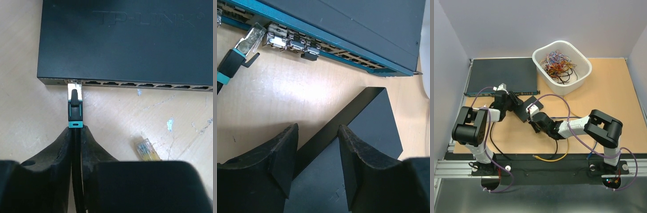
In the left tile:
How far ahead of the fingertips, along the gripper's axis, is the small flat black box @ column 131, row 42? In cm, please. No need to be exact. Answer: 4 cm.
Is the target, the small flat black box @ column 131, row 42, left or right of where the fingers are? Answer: Right.
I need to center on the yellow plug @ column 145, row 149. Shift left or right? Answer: Right.
